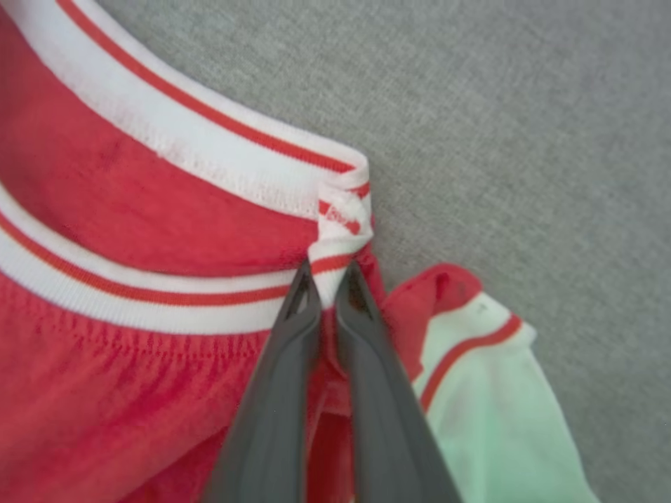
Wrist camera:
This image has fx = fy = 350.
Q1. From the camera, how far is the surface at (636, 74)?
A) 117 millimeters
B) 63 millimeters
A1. A

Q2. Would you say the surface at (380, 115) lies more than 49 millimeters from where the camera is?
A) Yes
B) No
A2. A

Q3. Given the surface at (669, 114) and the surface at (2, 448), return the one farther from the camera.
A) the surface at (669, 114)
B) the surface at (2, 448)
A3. A

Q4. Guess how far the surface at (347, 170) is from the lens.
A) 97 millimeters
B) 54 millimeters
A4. A

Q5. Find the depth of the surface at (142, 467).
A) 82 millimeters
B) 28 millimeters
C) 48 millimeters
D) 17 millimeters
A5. A

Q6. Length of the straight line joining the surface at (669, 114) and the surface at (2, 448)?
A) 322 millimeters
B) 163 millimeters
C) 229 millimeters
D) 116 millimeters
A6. C

